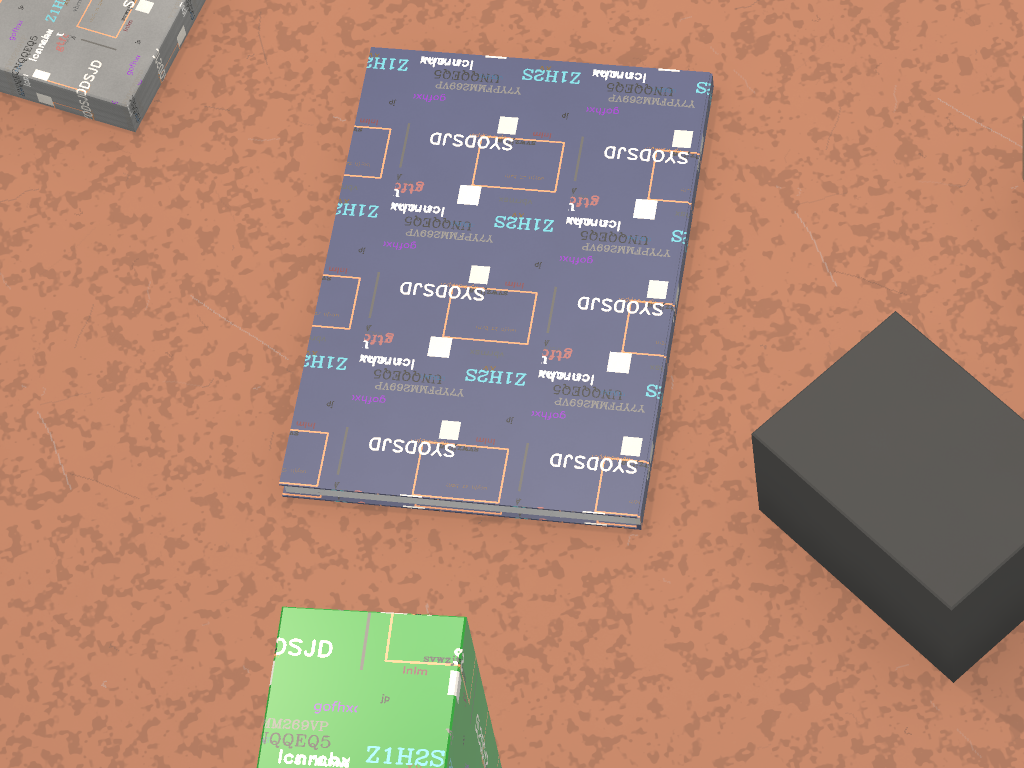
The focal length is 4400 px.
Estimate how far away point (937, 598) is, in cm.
176.8
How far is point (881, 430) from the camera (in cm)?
180.9
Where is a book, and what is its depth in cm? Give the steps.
Position in the image: (501, 288)
Opposite edges: (327, 256), (676, 313)
Size in pixels = √((676 - 327)² + (313 - 256)²) = 354 px
True size ≈ 15.9 cm
Depth = focal length · true size / size in pixels = 4400 · 15.9 / 354 = 197.6 cm
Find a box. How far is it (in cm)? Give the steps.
Position in the image: (905, 491)
Opposite edges: (840, 580), (1000, 400)
Size in pixels = √((1000 - 840)² + (580 - 400)²) = 241 px
True size ≈ 10.3 cm
Depth = focal length · true size / size in pixels = 4400 · 10.3 / 241 = 188.0 cm
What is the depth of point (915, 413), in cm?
181.1
